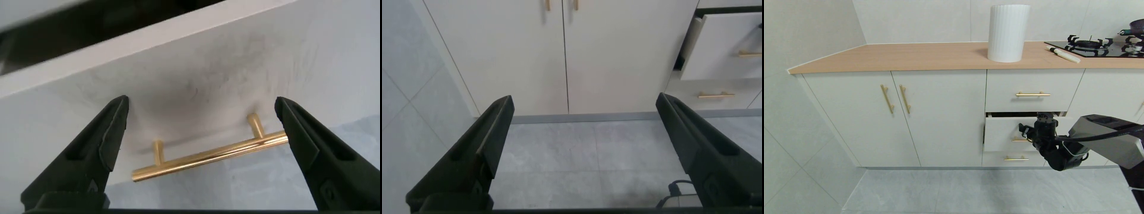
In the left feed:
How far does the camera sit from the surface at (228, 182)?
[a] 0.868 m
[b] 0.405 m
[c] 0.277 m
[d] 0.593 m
[d] 0.593 m
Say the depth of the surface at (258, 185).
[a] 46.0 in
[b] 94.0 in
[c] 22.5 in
[c] 22.5 in
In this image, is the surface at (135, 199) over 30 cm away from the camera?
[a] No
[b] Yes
[b] Yes
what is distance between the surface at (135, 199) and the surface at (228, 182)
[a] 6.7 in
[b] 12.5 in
[b] 12.5 in
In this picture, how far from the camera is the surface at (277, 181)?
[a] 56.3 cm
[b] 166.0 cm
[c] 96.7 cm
[a] 56.3 cm
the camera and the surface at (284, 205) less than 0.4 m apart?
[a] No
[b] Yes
[a] No
